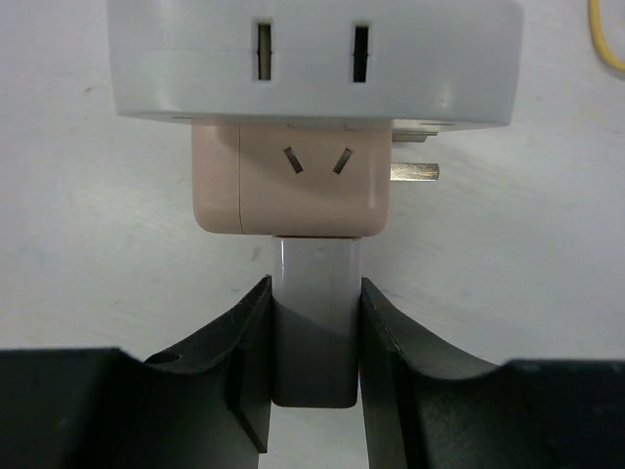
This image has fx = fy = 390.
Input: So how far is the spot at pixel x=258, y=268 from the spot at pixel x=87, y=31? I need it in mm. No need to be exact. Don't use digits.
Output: One hundred twenty-four millimetres.
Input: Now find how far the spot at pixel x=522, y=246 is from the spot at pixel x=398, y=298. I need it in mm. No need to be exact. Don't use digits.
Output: Fifty-eight millimetres.
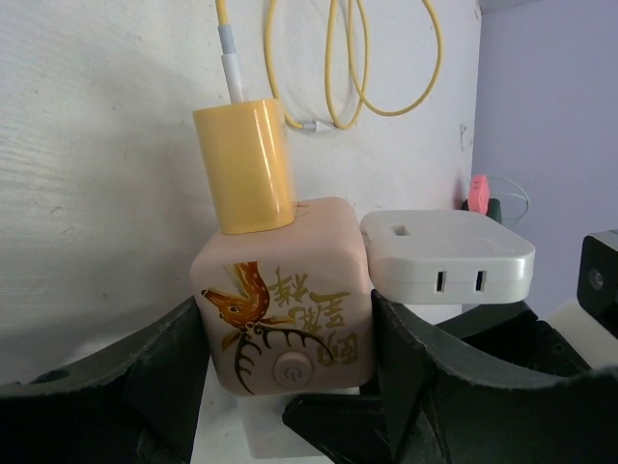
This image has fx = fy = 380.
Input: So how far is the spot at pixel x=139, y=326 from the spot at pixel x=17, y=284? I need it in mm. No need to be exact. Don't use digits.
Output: Forty-eight millimetres.
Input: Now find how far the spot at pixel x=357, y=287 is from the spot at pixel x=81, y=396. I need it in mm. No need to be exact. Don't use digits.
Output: Seventy-nine millimetres.
